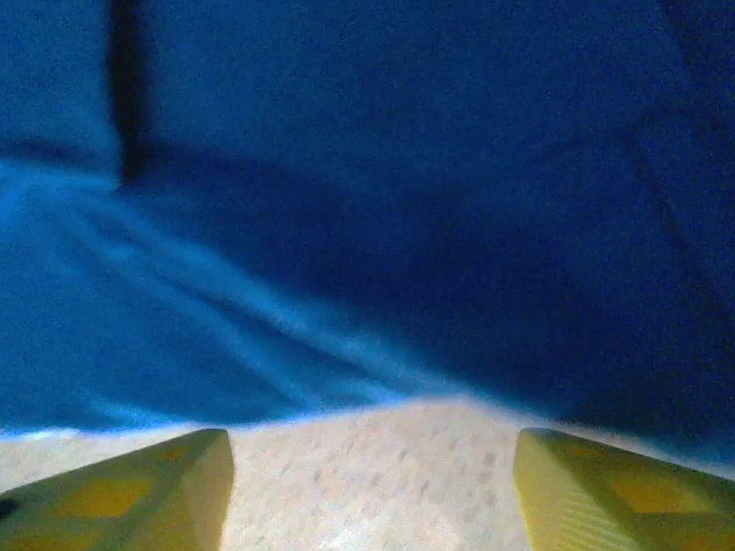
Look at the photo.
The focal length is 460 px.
Q: Please report the distance between the lens and the surface at (617, 481).
A: 7.0 cm
Q: Given the surface at (342, 517) and the blue hem @ (282, 347), return the one farther from the camera.
A: The surface at (342, 517)
Q: Find the depth of the surface at (521, 162).
A: 9.1 cm
Q: Tell me whether the surface at (514, 125) is closer to the camera than the surface at (505, 497).
A: Yes
Q: Give me the range from the camera to the surface at (325, 462).
A: 17.1 cm
Q: depth of the surface at (119, 360)
A: 14.7 cm
Q: What's the distance between the surface at (514, 125) and the blue hem @ (282, 347)?
A: 7.5 cm
Q: Estimate the real-world distance between the surface at (521, 162) and the surface at (119, 360).
A: 13.3 cm
